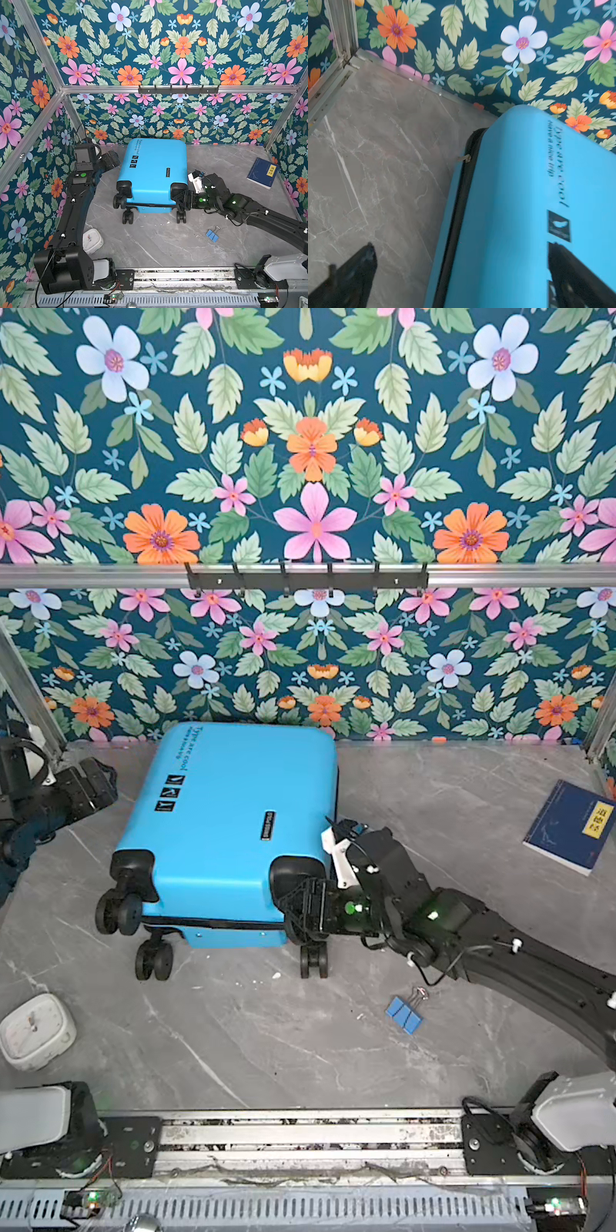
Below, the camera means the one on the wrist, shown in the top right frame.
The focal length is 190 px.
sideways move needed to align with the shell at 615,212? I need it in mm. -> Something like 174 mm to the right.
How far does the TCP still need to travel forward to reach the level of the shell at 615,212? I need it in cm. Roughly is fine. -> Approx. 10 cm.
